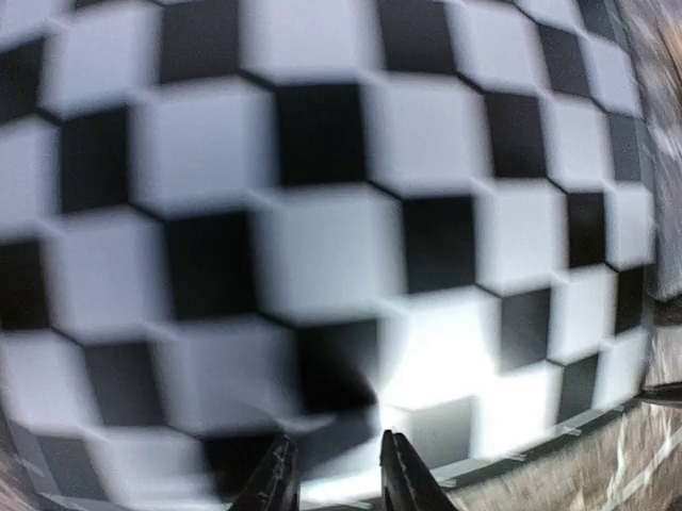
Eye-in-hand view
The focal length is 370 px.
Query: Is the surface at [524, 339] located more distant from the camera compared to the surface at [207, 150]? Format: JSON
Result: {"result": true}
Query: Give the depth of the surface at [452, 415] relative to the camera. Measure in centimeters. A rough figure will do. Format: JSON
Result: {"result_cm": 11}
Query: Now find how far the surface at [294, 242] is from the surface at [79, 224]. Measure in centimeters. A rough figure will do. Format: JSON
Result: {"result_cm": 6}
